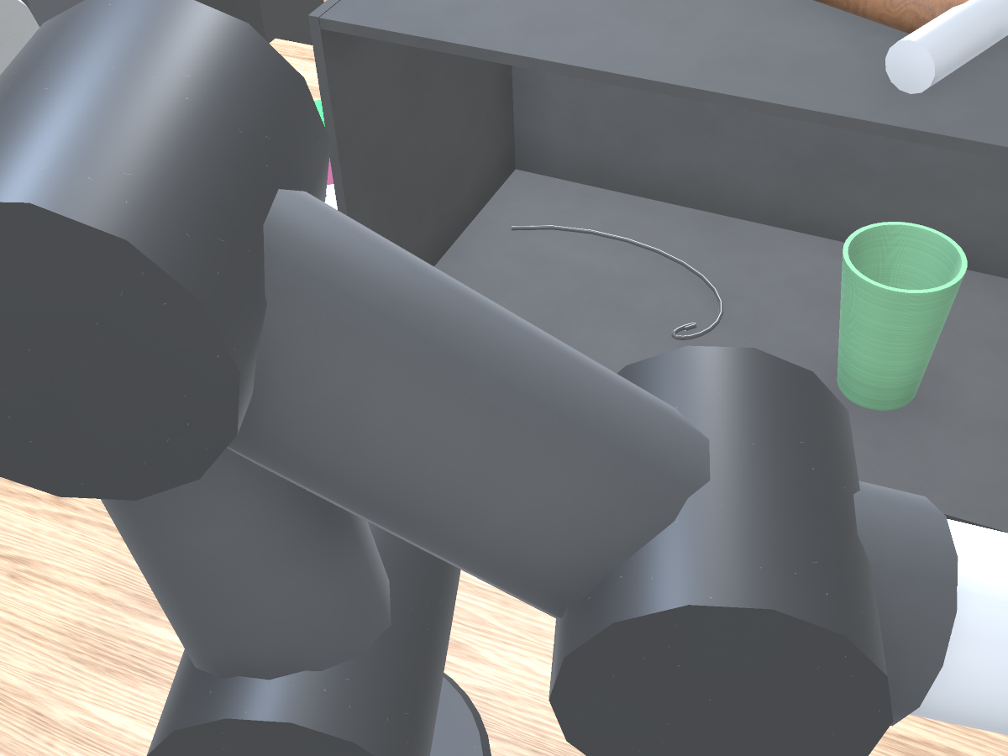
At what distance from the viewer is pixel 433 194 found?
0.878 meters

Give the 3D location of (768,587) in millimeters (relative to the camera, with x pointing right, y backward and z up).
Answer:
(78, -368, -62)

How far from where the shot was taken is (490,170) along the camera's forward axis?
3.143ft

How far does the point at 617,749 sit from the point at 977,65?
39.6 cm

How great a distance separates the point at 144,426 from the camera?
13.80 inches

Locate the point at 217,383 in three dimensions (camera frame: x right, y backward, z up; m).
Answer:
(-0.078, -0.336, -0.001)

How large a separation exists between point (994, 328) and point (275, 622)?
0.580 meters

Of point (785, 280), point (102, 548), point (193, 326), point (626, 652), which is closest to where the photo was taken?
point (193, 326)

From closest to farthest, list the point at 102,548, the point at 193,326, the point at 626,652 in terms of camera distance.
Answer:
the point at 193,326
the point at 626,652
the point at 102,548

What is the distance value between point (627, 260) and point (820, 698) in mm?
551

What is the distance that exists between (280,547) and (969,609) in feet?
0.766

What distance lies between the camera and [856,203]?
88.9 cm

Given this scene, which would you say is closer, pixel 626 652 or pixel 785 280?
pixel 626 652

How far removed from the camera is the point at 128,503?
1.322 ft

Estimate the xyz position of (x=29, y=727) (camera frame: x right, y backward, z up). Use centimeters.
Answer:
(-24.4, -64.0, -17.9)

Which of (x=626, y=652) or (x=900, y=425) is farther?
(x=900, y=425)

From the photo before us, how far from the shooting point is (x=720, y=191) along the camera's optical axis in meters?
0.933

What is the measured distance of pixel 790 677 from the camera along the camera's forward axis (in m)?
0.383

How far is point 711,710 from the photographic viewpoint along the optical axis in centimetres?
39.9

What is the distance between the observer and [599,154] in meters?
0.960

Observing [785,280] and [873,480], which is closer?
[873,480]

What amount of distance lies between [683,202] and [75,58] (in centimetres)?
65.2

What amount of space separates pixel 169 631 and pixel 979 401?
0.509 m
